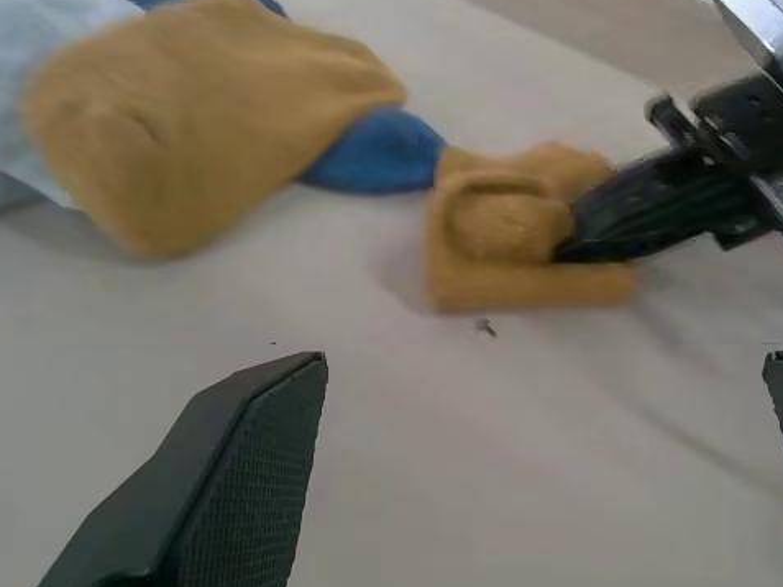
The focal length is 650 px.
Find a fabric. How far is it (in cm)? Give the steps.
Location: (181, 113)
Opposite edges: (144, 16), (273, 190)
Apparent size = √((273 - 144)² + (190 - 16)²) = 217 px
Real size ≈ 7.9 cm
Distance from the camera = focal length · real size / apparent size = 650 · 7.9 / 217 = 23.7 cm
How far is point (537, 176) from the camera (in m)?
0.267
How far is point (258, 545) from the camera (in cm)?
7.4
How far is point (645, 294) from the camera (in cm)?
25.5
